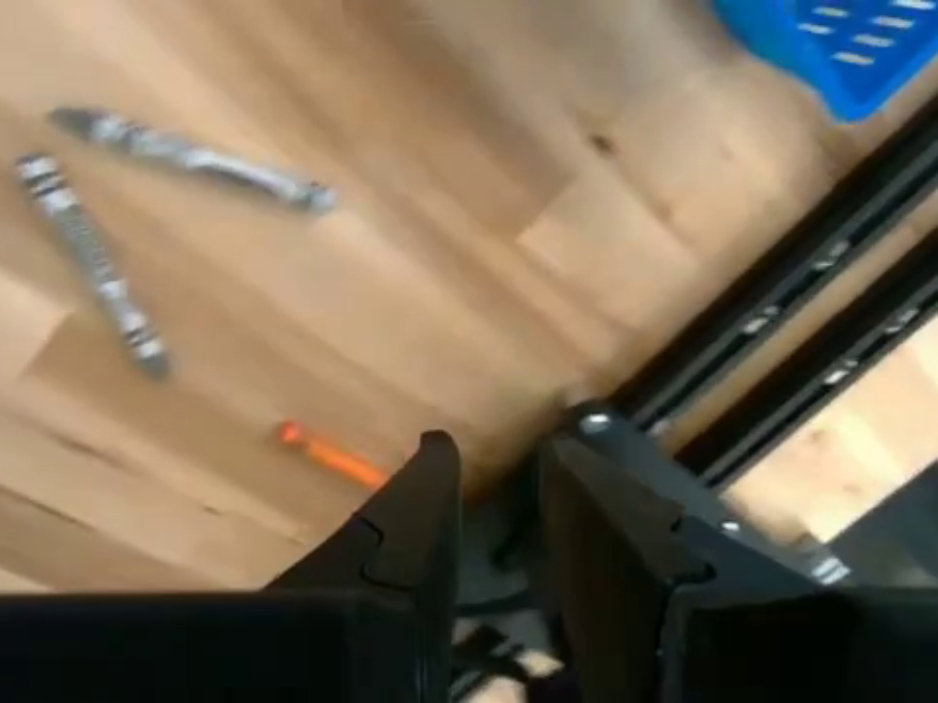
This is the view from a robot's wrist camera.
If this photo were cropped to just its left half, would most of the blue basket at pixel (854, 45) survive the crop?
no
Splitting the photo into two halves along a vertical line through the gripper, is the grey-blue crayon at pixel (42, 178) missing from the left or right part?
right
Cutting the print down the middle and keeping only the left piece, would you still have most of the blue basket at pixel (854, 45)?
no
